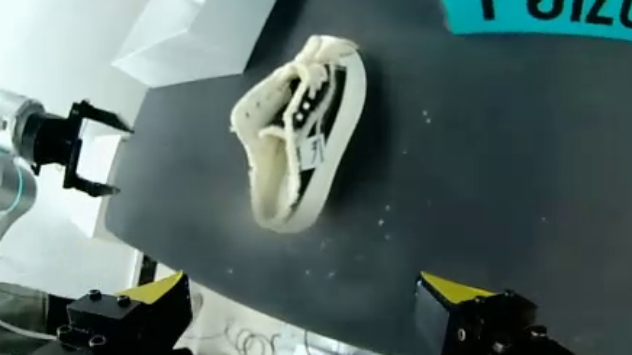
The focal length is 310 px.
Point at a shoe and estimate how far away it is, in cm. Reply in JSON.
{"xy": [299, 128], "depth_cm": 30.9}
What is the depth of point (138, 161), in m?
0.649
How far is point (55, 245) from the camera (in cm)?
115.0
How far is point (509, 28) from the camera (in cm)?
28.4
